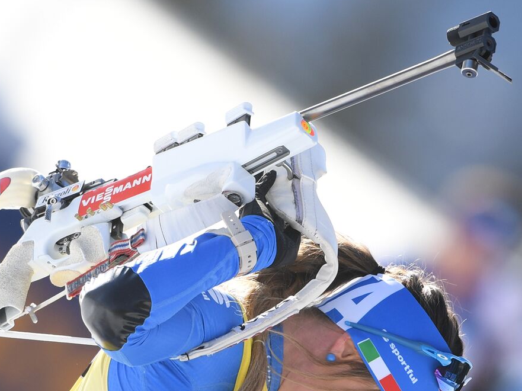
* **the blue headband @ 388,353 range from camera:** 156.4 cm
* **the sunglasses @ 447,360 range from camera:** 157.3 cm
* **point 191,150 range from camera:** 142.3 cm
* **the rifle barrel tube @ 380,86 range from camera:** 137.1 cm
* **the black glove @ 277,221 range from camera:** 141.7 cm
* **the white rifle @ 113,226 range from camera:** 150.1 cm
